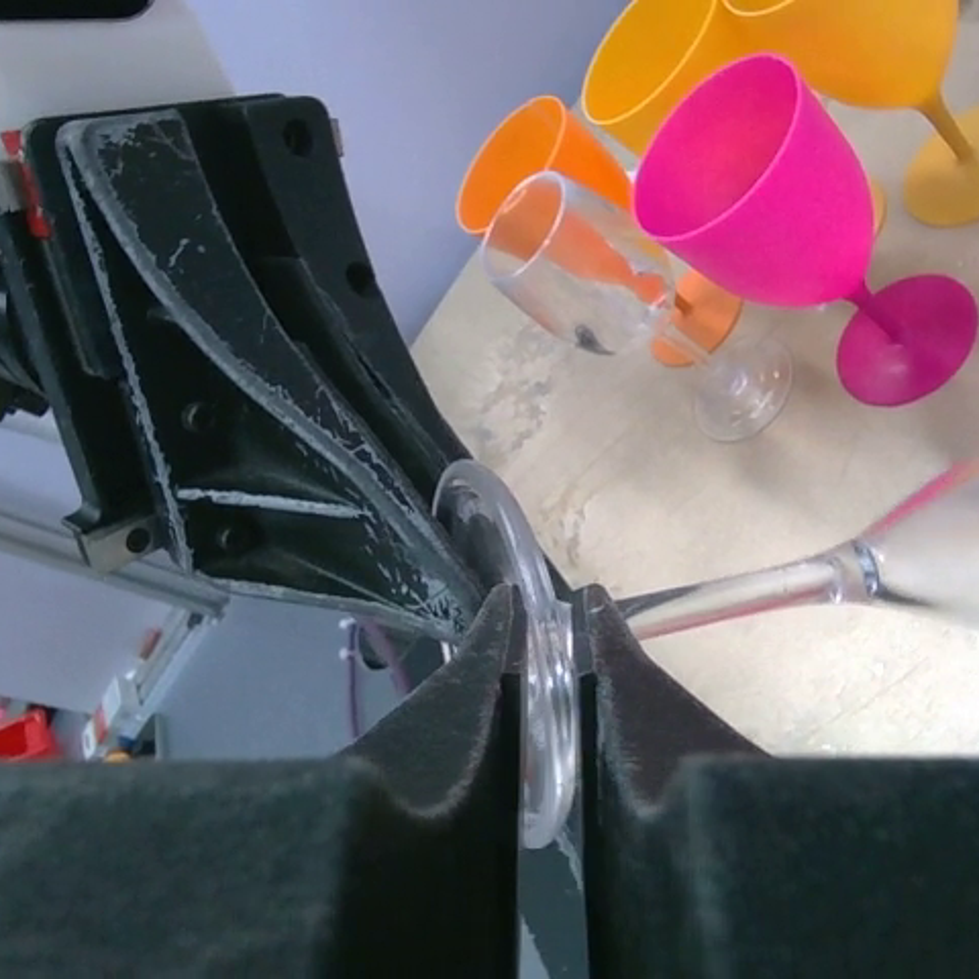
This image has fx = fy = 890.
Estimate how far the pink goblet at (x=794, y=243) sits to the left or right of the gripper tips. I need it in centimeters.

9.3 to the right

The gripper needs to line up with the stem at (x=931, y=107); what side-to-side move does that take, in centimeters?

18.0 to the right

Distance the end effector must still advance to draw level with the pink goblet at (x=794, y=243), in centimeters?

21.5

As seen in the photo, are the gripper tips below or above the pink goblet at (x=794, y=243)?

below

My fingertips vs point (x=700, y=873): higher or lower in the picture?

higher

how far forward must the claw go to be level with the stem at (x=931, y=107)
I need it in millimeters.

332

